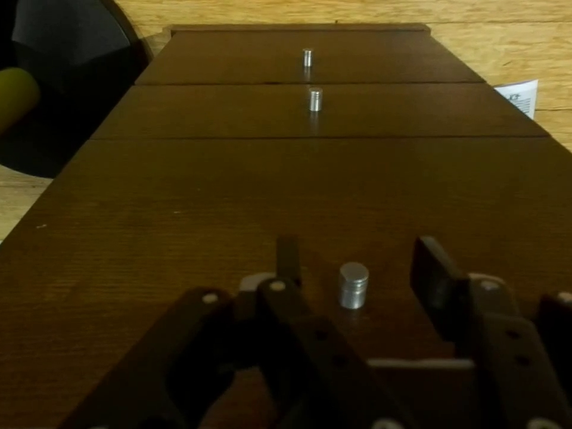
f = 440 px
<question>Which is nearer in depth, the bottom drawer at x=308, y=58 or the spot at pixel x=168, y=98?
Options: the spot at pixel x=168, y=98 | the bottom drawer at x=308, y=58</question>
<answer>the spot at pixel x=168, y=98</answer>
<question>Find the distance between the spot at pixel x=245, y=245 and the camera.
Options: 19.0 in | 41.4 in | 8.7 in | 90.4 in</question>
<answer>8.7 in</answer>
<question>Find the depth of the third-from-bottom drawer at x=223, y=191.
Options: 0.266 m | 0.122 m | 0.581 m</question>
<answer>0.266 m</answer>
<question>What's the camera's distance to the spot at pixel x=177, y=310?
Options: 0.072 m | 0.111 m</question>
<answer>0.111 m</answer>
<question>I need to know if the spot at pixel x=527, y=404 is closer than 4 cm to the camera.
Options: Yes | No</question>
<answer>No</answer>
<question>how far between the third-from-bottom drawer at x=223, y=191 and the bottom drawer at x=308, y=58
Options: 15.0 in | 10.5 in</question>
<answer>10.5 in</answer>
